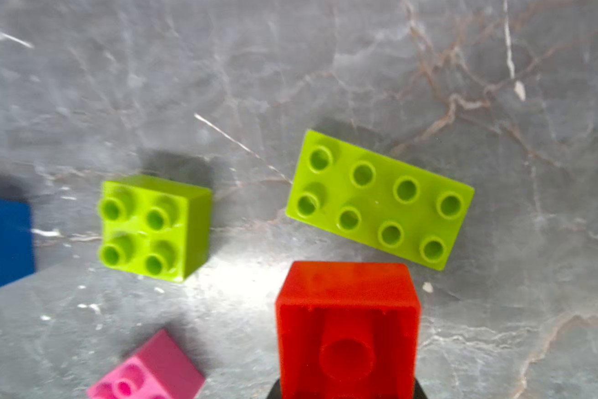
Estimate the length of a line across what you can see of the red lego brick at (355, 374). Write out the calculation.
Physical span ≈ 3.1 cm
Opposite edges: (281, 374), (413, 374)
Apparent span = 413 − 281 = 132 px
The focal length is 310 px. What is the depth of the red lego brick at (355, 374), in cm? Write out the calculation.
Depth = focal length × physical span / apparent span = 310 × 3.1 / 132 = 7.3 cm
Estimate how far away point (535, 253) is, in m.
0.122
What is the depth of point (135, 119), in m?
0.123
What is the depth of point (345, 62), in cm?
11.2
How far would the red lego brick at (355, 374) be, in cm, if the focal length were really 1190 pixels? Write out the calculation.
Depth = focal length × physical span / apparent span = 1190 × 3.1 / 132 = 27.9 cm
